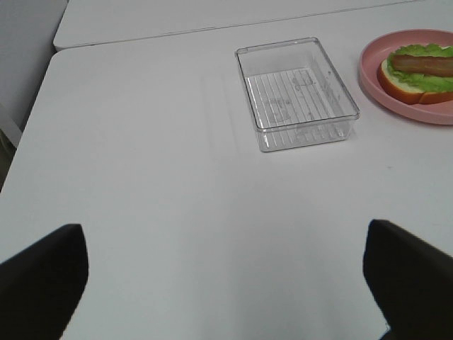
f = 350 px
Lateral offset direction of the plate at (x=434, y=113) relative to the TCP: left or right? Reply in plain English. That's right.
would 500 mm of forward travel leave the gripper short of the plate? No
